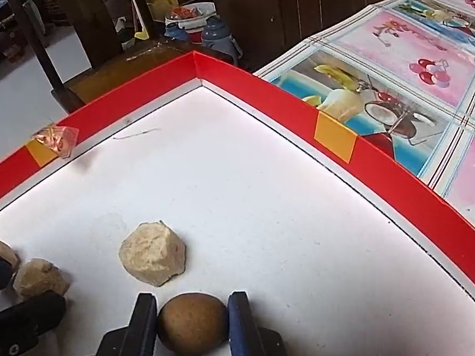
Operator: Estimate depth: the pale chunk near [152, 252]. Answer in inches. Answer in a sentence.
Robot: From the lens, the pale chunk near [152, 252] is about 5in away.
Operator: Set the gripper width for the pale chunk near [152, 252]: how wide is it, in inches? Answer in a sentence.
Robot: The pale chunk near [152, 252] is approximately 1in in width.
